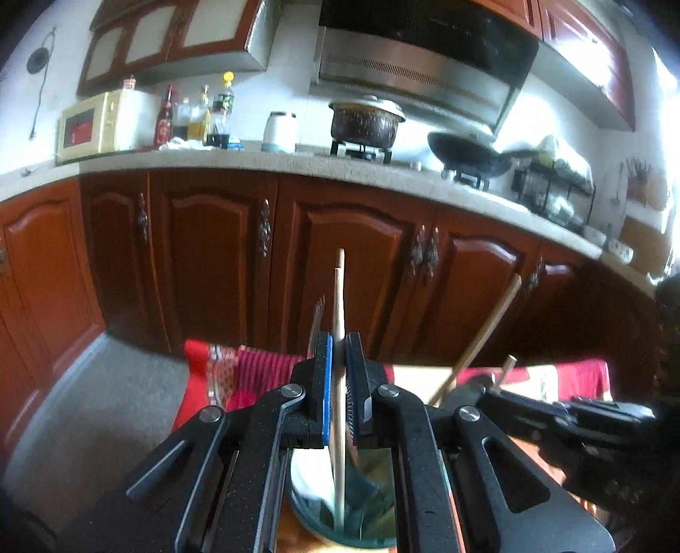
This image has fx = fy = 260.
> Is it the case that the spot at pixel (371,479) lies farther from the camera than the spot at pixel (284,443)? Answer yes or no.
Yes.
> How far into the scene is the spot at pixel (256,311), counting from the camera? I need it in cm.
75.8
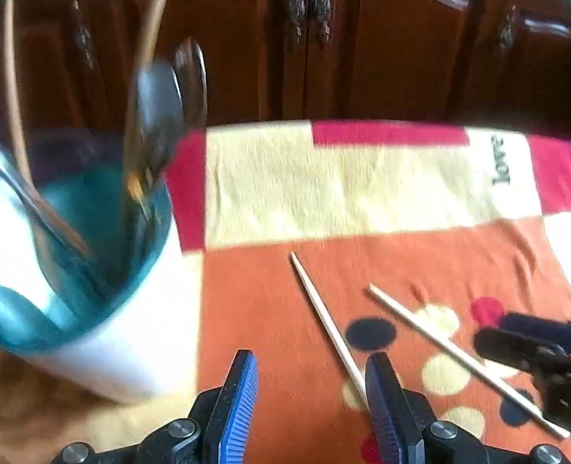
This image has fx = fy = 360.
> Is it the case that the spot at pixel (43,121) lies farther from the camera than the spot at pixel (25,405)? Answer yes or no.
Yes.
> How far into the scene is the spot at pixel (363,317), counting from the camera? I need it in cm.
25.2
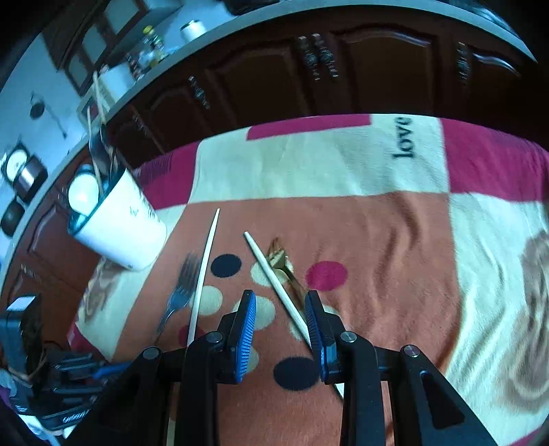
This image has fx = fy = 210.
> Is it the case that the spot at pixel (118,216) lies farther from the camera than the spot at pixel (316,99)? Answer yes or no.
No.
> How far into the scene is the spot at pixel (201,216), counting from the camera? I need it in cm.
27.2
